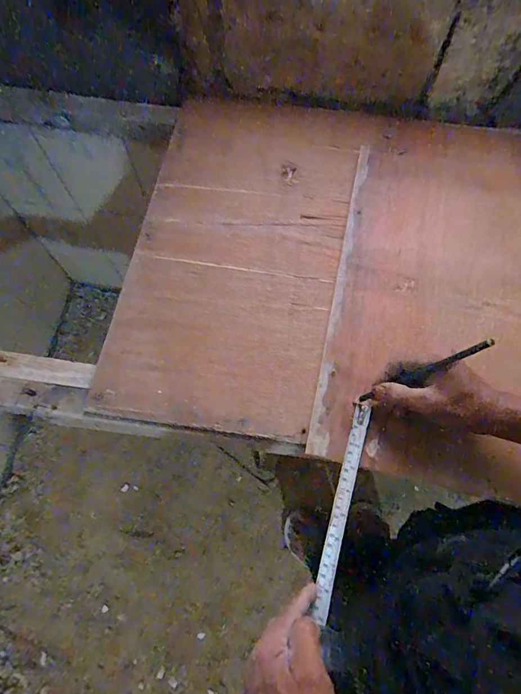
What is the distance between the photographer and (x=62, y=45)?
65.8 cm

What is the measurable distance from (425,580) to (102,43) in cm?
88.6

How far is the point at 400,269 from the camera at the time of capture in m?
0.550

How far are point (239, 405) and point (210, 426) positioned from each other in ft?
0.142

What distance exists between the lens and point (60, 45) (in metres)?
0.659

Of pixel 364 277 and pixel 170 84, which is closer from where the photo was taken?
pixel 364 277

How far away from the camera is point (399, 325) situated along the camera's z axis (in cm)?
51.3

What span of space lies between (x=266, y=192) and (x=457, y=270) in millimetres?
307

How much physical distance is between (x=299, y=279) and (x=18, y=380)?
0.395 metres

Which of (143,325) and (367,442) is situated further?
(143,325)

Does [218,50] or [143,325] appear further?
[218,50]

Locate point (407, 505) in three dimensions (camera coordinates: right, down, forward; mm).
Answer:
(157, 170, 421)

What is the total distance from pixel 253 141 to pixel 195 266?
0.240 meters

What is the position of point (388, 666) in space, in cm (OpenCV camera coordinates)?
(11.4, 28.5, 35.0)

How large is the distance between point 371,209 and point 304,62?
0.294 m

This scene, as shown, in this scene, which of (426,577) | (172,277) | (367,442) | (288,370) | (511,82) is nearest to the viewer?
(426,577)

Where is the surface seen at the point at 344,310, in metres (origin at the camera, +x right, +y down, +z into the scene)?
(0.111, -0.048, 0.516)

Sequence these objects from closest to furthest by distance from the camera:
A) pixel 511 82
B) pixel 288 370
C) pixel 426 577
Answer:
pixel 426 577, pixel 288 370, pixel 511 82

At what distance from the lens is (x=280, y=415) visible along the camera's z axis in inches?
18.86

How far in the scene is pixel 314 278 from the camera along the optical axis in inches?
21.81

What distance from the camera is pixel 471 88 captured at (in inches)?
25.89

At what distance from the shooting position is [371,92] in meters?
0.687

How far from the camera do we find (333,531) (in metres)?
0.425
